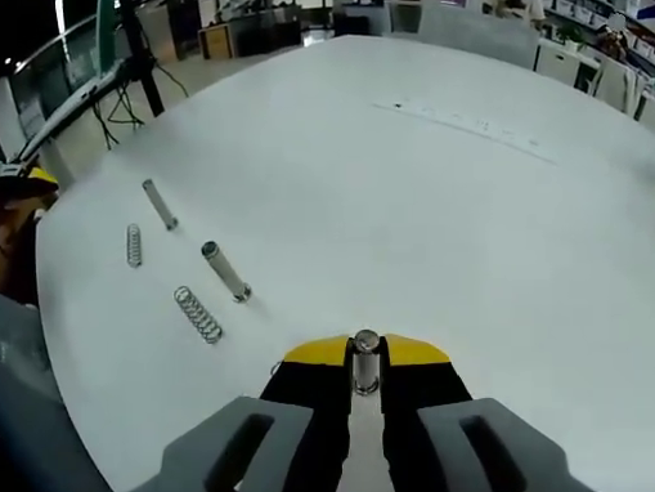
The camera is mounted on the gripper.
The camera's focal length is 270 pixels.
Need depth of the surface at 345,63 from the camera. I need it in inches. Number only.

22.3

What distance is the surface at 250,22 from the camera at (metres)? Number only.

3.300

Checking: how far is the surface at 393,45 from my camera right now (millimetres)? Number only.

705

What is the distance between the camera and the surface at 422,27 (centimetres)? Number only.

74.9

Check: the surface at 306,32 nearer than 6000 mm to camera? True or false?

true

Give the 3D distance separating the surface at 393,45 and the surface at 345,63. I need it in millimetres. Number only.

303

